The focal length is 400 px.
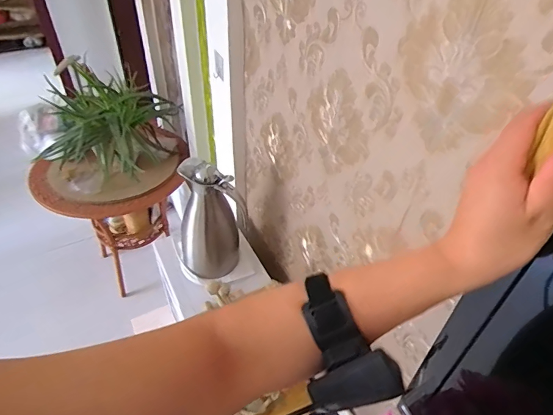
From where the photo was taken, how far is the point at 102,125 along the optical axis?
117.7cm

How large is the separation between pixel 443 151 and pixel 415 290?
0.21 metres

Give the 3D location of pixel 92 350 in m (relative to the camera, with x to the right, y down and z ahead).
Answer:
(-0.134, 0.104, 0.292)

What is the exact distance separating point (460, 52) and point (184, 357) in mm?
384

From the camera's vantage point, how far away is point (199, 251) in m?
0.97

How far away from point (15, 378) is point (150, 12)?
1.41m

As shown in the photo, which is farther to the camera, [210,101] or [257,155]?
[210,101]

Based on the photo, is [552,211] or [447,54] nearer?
[552,211]

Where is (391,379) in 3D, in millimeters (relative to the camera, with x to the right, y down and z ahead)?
(86, 128, 298)

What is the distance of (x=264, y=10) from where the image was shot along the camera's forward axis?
727 millimetres

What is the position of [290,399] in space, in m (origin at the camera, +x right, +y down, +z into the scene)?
(0.034, 0.474, 0.988)

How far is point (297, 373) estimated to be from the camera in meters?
0.33

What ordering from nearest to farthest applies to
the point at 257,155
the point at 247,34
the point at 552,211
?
the point at 552,211
the point at 247,34
the point at 257,155

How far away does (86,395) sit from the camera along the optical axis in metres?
0.27

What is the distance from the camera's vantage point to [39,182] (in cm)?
132.0

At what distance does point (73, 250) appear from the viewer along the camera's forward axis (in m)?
1.75

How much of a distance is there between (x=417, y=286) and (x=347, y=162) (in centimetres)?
35.2

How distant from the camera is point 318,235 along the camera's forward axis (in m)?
0.81

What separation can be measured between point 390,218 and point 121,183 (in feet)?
3.31

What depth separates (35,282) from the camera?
1.75m

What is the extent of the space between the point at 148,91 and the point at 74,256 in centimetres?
85.1

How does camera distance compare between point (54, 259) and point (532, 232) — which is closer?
point (532, 232)

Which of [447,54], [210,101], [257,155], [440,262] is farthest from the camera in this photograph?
[210,101]
